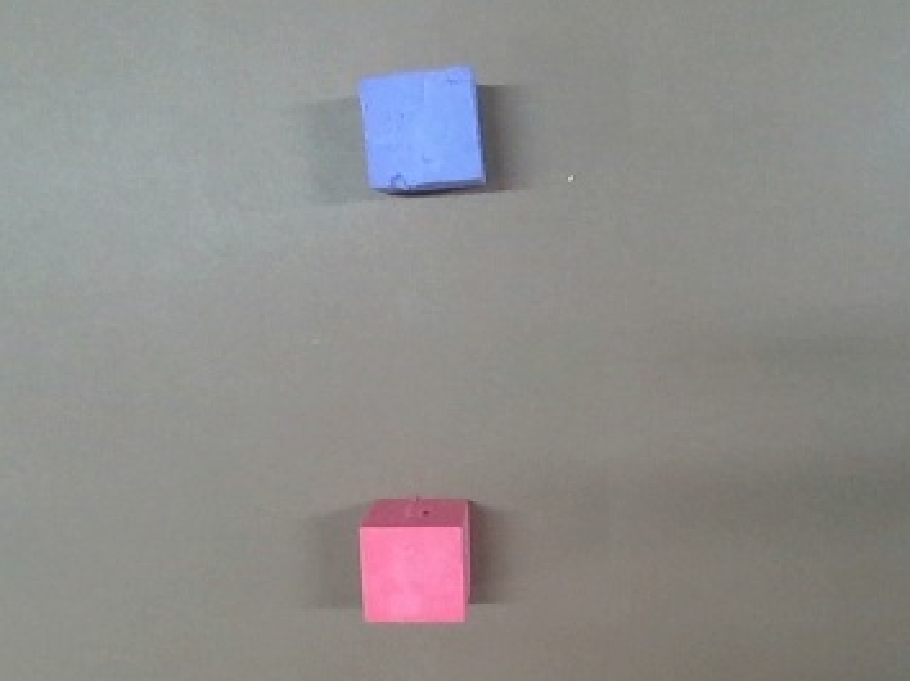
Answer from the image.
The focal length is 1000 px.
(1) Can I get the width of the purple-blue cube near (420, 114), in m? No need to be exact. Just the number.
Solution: 0.06
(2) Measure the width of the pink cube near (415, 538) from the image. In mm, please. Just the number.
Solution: 63
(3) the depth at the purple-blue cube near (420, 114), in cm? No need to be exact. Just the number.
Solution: 53
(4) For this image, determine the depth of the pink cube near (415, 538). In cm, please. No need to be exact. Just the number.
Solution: 58
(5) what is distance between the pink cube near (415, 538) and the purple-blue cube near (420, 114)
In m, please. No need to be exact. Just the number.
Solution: 0.24
